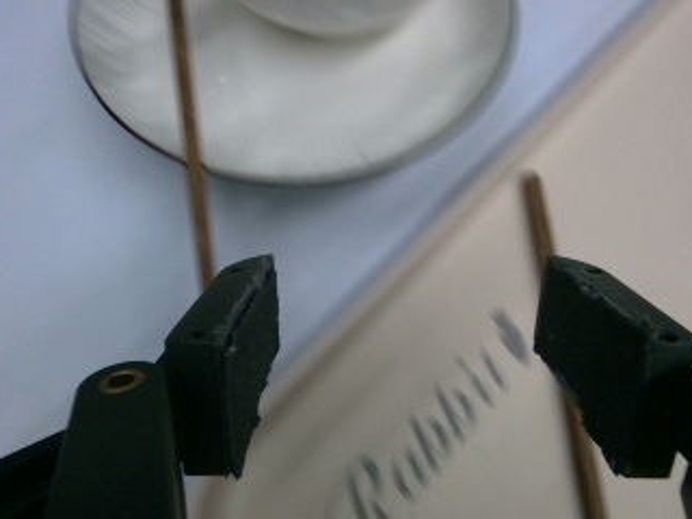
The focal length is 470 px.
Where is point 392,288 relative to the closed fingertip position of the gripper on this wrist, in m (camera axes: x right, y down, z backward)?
(0.003, 0.003, -0.064)

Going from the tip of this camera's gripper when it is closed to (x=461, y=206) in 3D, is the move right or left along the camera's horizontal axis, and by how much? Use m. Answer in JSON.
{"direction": "right", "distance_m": 0.031}

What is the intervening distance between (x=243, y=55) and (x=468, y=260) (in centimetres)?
13.6

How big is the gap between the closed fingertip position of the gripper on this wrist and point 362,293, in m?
0.060

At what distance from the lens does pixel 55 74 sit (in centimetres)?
21.9

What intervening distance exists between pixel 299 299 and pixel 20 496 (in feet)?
0.404

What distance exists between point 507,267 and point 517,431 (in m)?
0.061

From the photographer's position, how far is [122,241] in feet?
0.628

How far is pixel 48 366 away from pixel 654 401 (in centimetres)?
18.9

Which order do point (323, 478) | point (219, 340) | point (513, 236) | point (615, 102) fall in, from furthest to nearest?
point (615, 102) → point (513, 236) → point (323, 478) → point (219, 340)

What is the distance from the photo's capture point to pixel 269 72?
21.1cm

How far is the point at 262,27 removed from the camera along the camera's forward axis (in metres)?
0.218

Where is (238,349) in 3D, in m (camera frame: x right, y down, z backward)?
(-0.017, 0.014, -0.075)

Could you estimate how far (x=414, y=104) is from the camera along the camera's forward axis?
19.9 cm

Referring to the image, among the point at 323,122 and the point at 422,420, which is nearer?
the point at 422,420

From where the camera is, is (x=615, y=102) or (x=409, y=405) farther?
(x=615, y=102)

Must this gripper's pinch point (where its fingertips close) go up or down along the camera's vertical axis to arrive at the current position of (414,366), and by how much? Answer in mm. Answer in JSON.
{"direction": "down", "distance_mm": 32}

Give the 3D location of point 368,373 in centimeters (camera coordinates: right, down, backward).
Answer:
(0.8, 4.1, -17.0)

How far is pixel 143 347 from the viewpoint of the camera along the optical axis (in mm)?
177

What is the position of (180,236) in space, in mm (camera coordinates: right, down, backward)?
(-66, -9, -192)

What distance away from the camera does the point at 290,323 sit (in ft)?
0.587

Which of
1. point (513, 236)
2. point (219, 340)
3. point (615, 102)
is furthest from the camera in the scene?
point (615, 102)

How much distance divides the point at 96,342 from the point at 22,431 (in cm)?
3.7

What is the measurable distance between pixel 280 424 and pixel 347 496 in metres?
0.033

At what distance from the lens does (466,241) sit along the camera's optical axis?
187 millimetres

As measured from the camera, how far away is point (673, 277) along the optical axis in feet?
0.592

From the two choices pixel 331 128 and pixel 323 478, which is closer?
pixel 323 478
